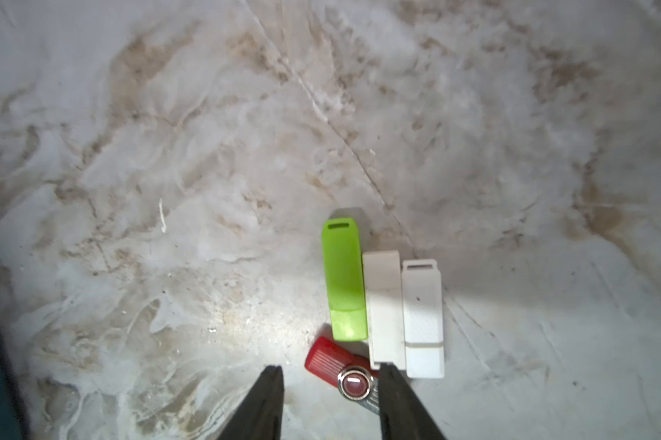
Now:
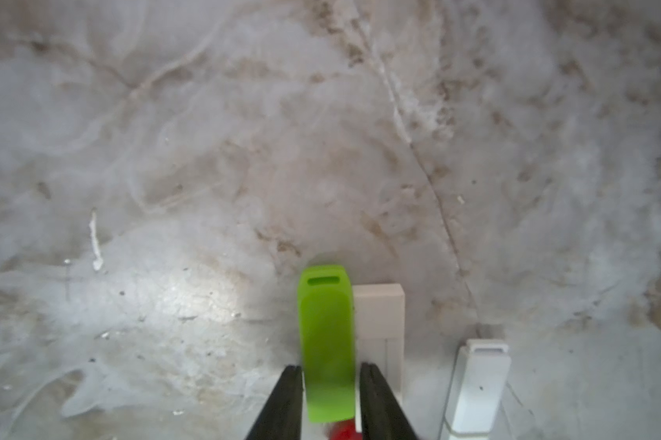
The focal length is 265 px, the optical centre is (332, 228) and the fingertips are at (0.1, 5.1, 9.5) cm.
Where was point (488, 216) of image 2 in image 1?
[396, 160]
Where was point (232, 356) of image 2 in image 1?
[239, 285]
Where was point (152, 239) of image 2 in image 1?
[189, 209]
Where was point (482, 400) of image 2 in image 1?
[424, 311]
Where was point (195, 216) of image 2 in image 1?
[209, 191]
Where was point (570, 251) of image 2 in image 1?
[478, 177]
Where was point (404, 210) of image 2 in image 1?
[333, 166]
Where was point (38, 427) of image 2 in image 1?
[139, 340]
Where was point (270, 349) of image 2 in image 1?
[262, 279]
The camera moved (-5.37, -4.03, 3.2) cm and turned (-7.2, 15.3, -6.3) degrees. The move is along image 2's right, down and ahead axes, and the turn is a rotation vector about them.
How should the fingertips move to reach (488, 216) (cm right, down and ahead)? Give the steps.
Match in image 1: (396, 160)
Lens distortion: small
Corrected for the turn = (396, 160) rotated by (7.2, -15.3, 6.3) degrees = (334, 130)
Disparity in x = 334 - 488 = -154 px
Pixels from centre = 334 - 332 = 2 px
Depth = (focal length * move right - pixels from centre * move ahead) / disparity = (265 * (-5.37) - 2 * 3.2) / (-154) = (-1423.05 - 6.4) / (-154) = -1429.45 / (-154) = 9.3 cm
Right of the camera = (x - centre x) * depth / focal length = (488 - 332) * 9.3 / 265 = 5.5 cm
Down from the camera = (y - centre y) * depth / focal length = (216 - 228) * 9.3 / 265 = -0.4 cm
Offset = (right, down, depth) - fingertips = (5.5, -0.4, 9.3) - (0.1, 5.1, 9.5) = (5.4, -5.5, -0.2) cm
Between the fingers? no
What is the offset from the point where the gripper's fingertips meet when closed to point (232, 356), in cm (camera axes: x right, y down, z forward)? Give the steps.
Match in image 1: (239, 285)
Lens distortion: small
Corrected for the turn = (239, 285) rotated by (7.2, -15.3, 6.3) degrees = (147, 241)
Disparity in y = 241 - 356 = -115 px
Pixels from centre = 241 - 228 = 13 px
Depth = (focal length * move down - pixels from centre * move ahead) / disparity = (265 * (-4.03) - 13 * 3.2) / (-115) = (-1067.95 - 41.6) / (-115) = -1109.55 / (-115) = 9.6 cm
Right of the camera: about -3.7 cm
Down from the camera: about 4.4 cm
Offset = (right, down, depth) - fingertips = (-3.7, 4.4, 9.6) - (0.1, 5.1, 9.5) = (-3.8, -0.7, 0.1) cm
Between the fingers? maybe
